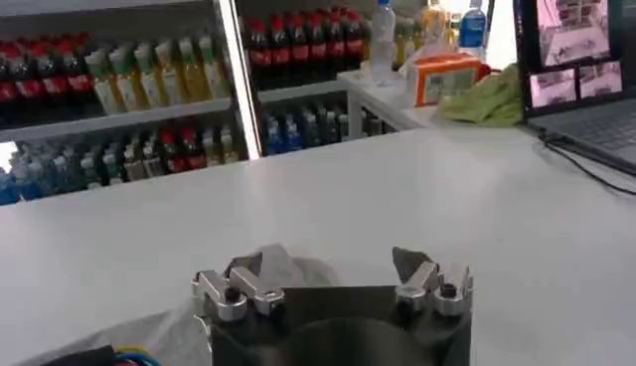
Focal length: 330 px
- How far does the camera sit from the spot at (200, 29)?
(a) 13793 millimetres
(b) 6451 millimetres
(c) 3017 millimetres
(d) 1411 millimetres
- d
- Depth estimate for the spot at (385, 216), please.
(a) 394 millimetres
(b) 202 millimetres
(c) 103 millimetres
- a
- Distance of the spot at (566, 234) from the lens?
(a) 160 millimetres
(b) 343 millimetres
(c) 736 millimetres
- b
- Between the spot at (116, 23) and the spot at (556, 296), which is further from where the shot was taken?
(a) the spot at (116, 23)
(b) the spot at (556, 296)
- a
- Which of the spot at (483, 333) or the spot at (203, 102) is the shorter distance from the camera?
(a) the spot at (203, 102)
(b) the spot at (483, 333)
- b
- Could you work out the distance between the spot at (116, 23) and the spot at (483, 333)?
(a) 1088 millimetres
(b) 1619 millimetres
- b
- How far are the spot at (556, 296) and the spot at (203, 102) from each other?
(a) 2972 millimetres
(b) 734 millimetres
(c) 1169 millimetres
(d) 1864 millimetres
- c
